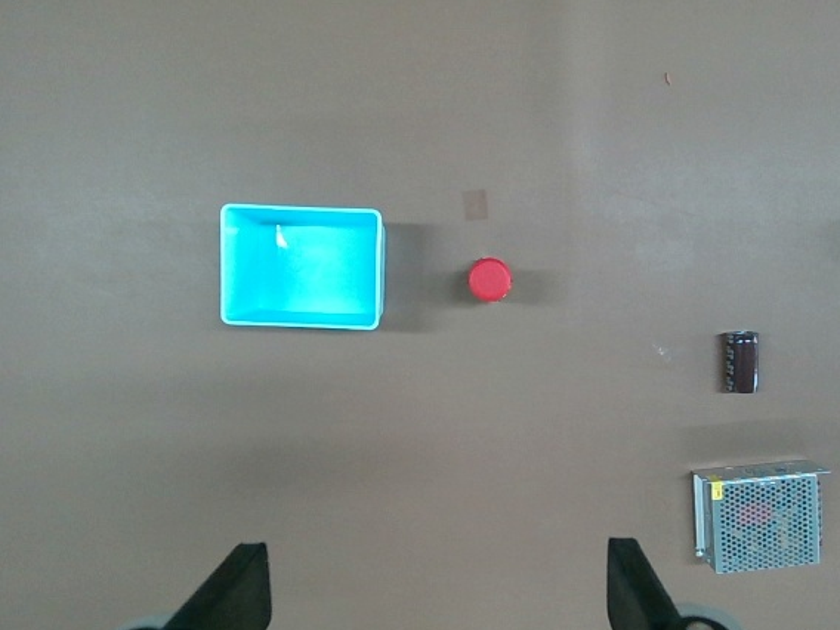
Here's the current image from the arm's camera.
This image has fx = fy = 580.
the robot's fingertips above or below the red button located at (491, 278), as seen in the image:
Below.
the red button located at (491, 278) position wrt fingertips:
Right by 2cm, then up by 8cm, then forward by 36cm.
